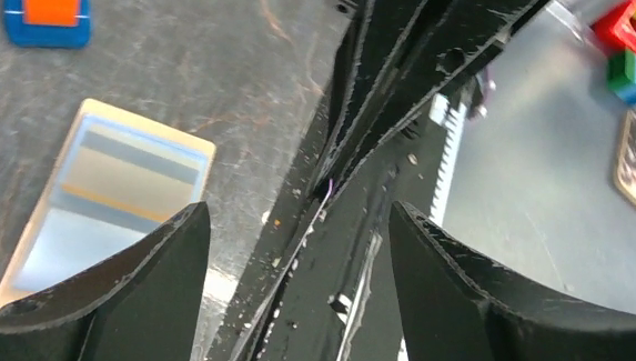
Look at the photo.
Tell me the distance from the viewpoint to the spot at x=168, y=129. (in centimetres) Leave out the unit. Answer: 36.9
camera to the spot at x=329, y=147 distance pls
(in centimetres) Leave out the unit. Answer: 19.4
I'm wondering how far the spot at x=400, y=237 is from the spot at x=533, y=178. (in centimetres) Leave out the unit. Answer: 49.1
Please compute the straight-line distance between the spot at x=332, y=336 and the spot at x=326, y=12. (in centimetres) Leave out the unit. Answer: 32.1
